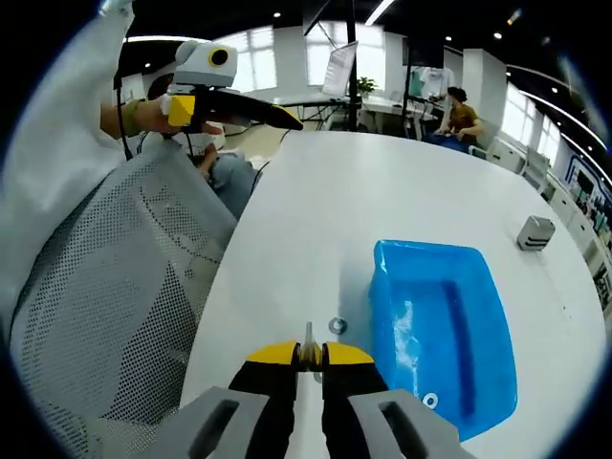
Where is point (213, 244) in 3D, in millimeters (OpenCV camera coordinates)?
(-123, 0, 243)

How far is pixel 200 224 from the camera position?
0.748 ft

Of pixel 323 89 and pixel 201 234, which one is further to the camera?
pixel 323 89

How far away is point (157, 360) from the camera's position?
0.14 m

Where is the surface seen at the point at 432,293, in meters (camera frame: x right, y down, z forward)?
(0.131, 0.051, 0.180)

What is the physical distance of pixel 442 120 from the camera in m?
1.44

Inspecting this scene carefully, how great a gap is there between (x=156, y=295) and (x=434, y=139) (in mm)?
2133

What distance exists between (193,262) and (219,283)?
47 millimetres

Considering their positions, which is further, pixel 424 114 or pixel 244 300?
pixel 424 114

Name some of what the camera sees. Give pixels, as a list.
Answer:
- tweezers (308,338)

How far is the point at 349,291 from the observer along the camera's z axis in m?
0.19

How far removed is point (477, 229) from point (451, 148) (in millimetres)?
1691

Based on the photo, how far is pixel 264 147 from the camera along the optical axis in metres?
2.47

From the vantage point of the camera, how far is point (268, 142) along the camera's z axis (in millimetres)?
2623

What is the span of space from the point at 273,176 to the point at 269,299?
0.26m

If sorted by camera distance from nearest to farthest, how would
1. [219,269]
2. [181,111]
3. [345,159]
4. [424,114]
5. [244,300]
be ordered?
[181,111] < [244,300] < [219,269] < [345,159] < [424,114]

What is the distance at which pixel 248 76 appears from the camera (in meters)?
2.75

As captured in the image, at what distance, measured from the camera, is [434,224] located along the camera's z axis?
26.0 cm
